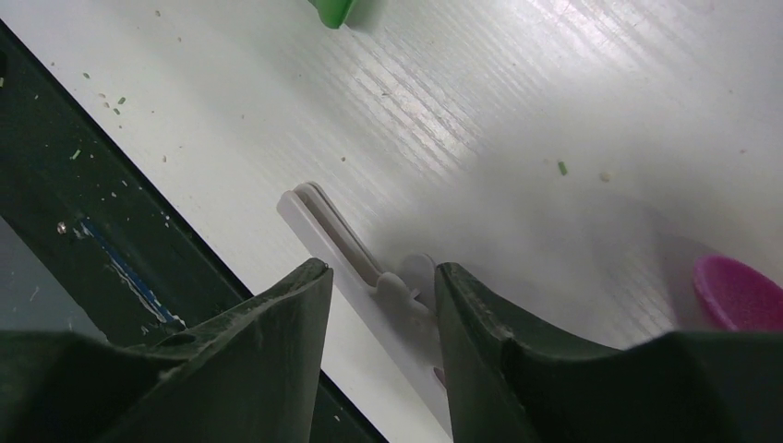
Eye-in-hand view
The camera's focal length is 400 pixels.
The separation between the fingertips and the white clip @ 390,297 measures 1.0 inches.
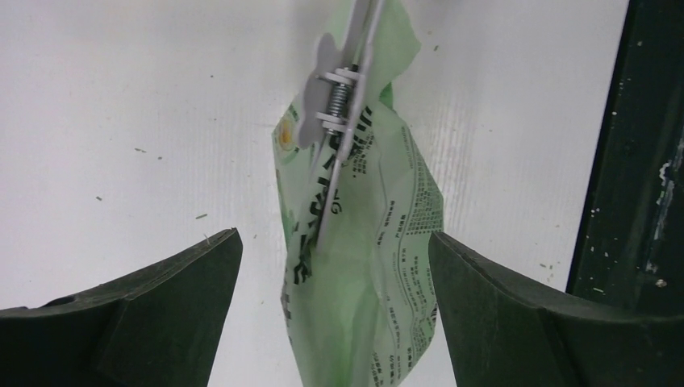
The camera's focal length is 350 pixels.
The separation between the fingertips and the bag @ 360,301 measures 2.6 inches.
